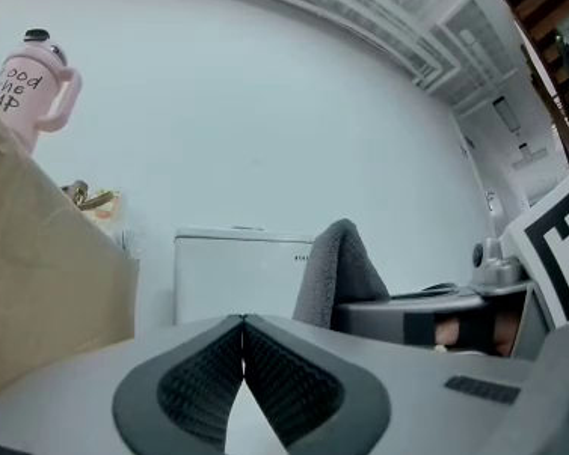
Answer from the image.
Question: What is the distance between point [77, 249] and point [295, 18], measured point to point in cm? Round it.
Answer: around 208 centimeters

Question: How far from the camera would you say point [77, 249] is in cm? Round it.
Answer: around 14 centimeters

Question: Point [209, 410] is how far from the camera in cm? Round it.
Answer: around 8 centimeters

